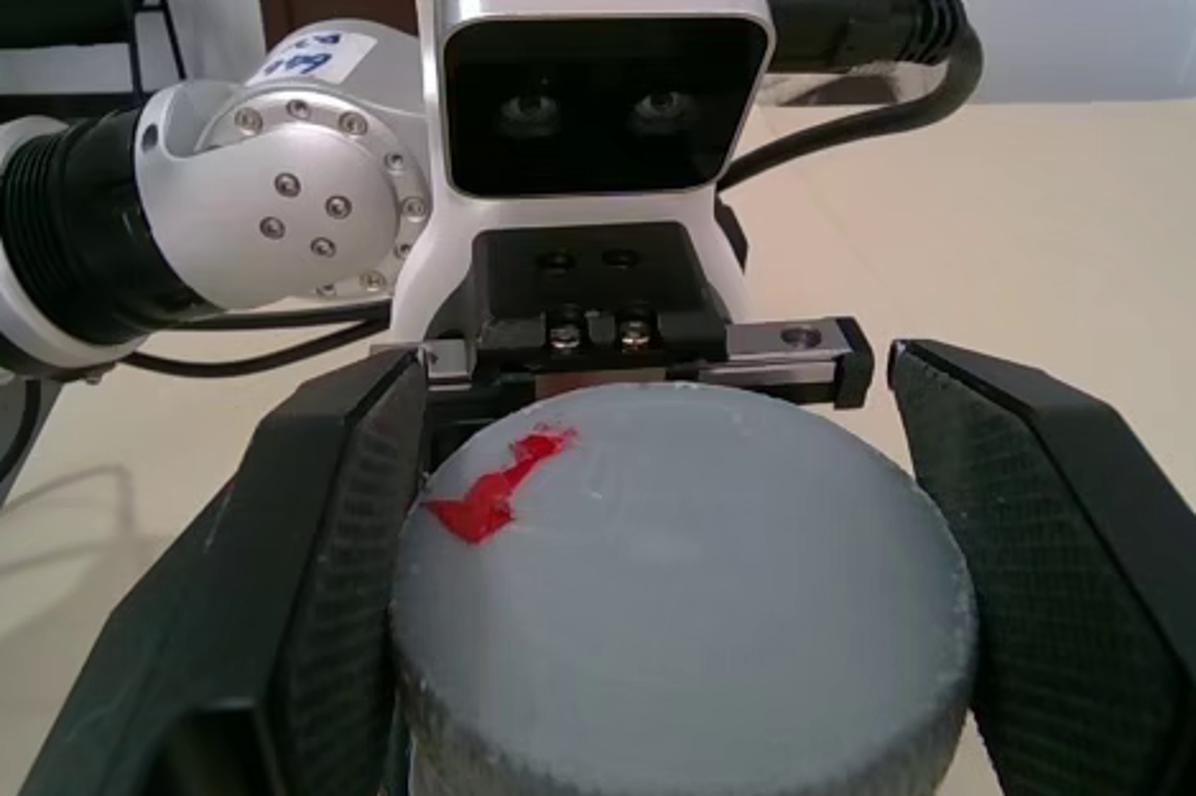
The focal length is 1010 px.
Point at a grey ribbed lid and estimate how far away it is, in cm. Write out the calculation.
Pixel: (689, 677)
Edges: (396, 636), (972, 636)
Apparent span = 972 - 396 = 576 px
Real span ≈ 4.4 cm
Depth = focal length * real span / apparent span = 1010 * 4.4 / 576 = 7.7 cm
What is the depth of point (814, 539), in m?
0.08
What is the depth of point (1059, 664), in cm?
6.8
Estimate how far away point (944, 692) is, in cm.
7.3
